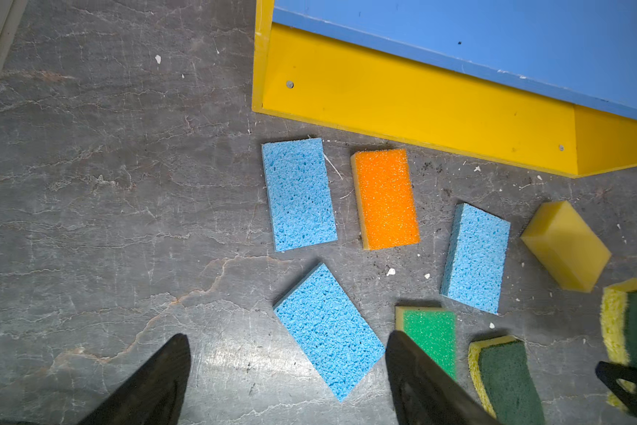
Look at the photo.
Would pushing the thick yellow sponge at 562,241 to the right, as seen from the camera, move it toward the scourer at 381,172? no
If you cut the photo vertically between the scourer at 381,172 and the thick yellow sponge at 562,241, would the thick yellow sponge at 562,241 be on the right-hand piece? yes
